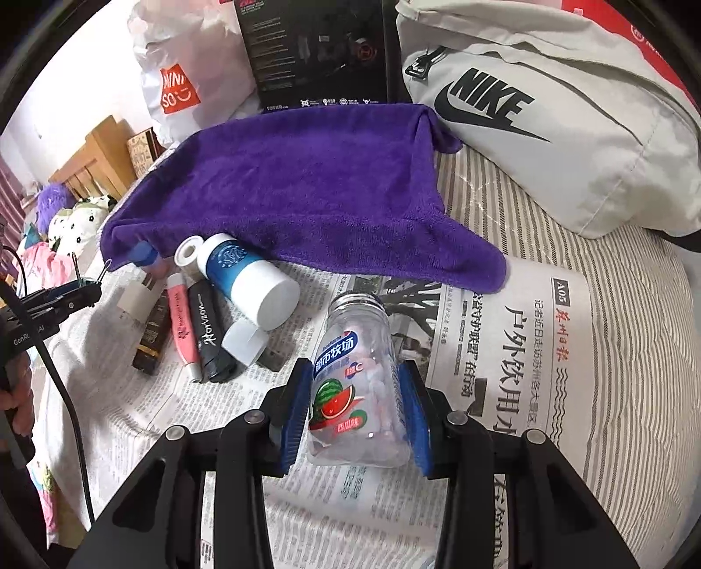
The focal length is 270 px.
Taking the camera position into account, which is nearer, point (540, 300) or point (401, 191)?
point (540, 300)

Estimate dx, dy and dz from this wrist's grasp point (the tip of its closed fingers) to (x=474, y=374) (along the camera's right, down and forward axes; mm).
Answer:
(66, 7, 9)

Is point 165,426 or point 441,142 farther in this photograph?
point 441,142

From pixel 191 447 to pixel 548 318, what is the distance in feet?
0.64

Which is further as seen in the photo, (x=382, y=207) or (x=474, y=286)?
(x=382, y=207)

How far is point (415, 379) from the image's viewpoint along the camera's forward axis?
3.75 inches

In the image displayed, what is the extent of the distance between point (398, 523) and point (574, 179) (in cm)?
26.2

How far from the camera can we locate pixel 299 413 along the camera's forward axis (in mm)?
83

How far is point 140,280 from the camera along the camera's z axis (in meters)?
0.21

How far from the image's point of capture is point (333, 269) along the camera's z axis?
0.591 ft

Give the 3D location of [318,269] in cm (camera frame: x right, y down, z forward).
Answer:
(-2.6, -1.9, 18.6)

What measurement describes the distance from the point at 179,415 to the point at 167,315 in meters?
0.08

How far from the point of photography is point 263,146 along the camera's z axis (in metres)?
0.29

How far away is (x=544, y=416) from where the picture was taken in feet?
0.39

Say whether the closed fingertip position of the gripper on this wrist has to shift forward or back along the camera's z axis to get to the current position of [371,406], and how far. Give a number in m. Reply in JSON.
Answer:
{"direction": "back", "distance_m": 0.043}

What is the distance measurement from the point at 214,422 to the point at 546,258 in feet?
0.87

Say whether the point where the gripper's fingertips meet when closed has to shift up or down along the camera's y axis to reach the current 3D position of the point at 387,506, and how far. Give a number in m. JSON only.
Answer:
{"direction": "down", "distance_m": 0.068}

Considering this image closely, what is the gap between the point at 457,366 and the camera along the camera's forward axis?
142mm

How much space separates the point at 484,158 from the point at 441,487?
0.30m

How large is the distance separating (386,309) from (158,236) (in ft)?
0.69

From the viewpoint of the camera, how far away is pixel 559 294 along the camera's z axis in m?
0.15

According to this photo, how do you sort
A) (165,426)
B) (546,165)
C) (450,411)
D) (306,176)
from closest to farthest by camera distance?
1. (450,411)
2. (165,426)
3. (546,165)
4. (306,176)

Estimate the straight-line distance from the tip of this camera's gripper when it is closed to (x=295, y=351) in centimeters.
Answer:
4.8

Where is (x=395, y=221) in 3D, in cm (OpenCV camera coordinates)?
(2.3, -4.5, 15.2)

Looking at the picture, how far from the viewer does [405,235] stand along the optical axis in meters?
0.15

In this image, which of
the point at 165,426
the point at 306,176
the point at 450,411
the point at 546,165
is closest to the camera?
the point at 450,411

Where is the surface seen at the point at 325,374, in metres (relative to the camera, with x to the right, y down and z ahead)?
(-0.012, 0.030, 0.100)
